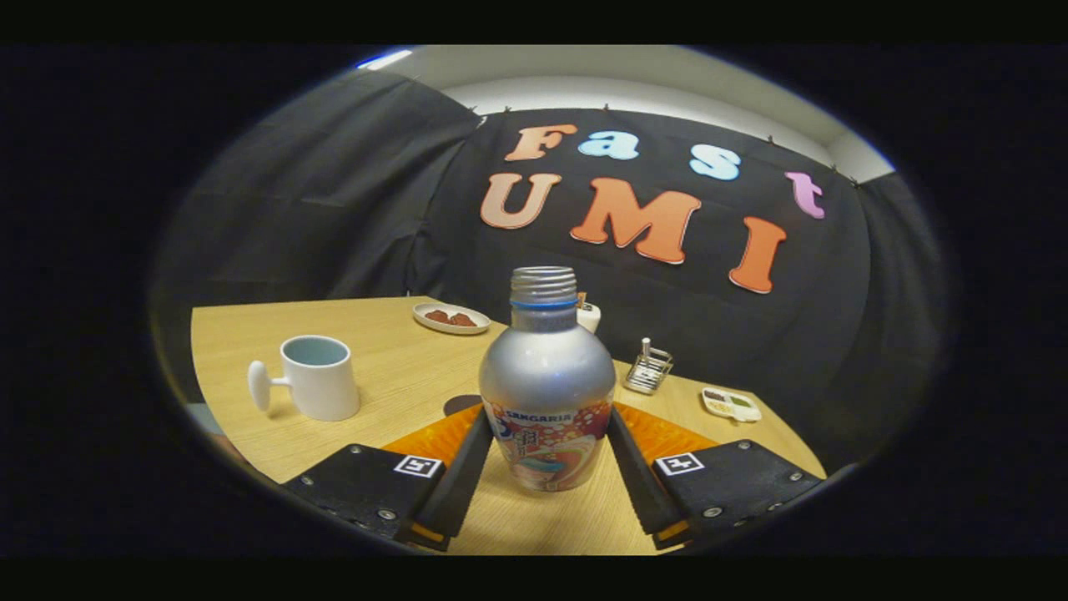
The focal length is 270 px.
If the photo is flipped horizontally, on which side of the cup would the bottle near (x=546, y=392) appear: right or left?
Left.
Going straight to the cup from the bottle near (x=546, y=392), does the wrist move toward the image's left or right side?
Left.
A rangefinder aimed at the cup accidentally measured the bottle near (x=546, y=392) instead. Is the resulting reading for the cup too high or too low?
Too low.
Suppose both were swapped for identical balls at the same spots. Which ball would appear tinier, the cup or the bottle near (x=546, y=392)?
The cup.
